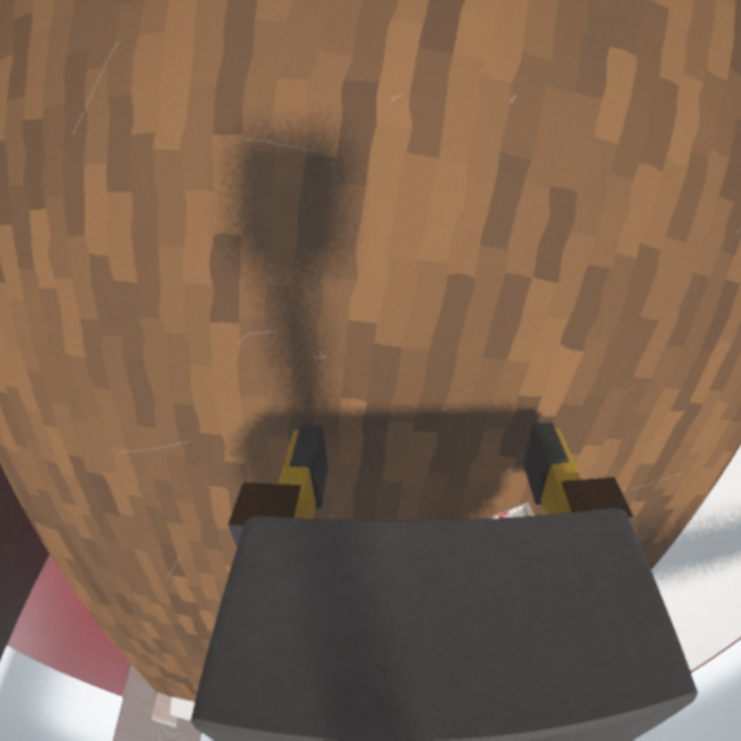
(1) Which way to point column 507, row 204 from the tool tip, left or right? Tell me briefly.
Solution: Right for point column 507, row 204.
(2) Which way to point column 629, row 42 from the tool tip, left or right? Tell me briefly.
Solution: Right for point column 629, row 42.
